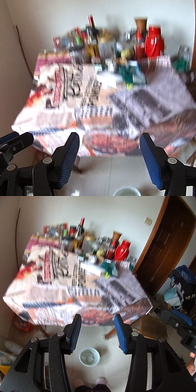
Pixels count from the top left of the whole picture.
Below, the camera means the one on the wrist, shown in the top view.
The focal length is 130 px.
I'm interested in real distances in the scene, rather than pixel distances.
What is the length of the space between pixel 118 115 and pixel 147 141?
31.8 cm

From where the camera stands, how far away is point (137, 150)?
0.432 m

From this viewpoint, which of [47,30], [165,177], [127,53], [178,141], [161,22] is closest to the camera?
[165,177]

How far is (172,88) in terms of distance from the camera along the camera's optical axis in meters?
0.445

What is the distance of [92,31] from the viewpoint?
0.720 metres

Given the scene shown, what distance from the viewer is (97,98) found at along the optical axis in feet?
1.660

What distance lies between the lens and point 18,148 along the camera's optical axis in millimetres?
128

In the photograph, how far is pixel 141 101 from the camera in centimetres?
43.3

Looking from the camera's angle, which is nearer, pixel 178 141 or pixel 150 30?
pixel 178 141

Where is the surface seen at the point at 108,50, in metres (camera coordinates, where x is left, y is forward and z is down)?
(-0.055, 0.675, -0.265)

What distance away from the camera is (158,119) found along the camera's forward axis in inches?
14.09

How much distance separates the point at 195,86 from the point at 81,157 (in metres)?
1.141

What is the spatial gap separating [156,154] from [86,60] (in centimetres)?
69.5

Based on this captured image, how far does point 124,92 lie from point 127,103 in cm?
6.6

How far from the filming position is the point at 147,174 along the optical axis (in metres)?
0.816

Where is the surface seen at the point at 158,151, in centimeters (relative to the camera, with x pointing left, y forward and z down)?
(-4.5, 8.3, 4.0)

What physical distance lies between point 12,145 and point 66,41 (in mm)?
959

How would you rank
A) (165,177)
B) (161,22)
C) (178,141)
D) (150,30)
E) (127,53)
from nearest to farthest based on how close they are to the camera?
1. (165,177)
2. (178,141)
3. (150,30)
4. (127,53)
5. (161,22)

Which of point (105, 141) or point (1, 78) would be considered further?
point (1, 78)

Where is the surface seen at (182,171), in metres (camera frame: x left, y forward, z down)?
(-0.052, 0.057, 0.045)

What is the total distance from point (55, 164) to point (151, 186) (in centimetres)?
99.3

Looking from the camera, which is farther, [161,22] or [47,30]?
[47,30]

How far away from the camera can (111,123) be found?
396mm
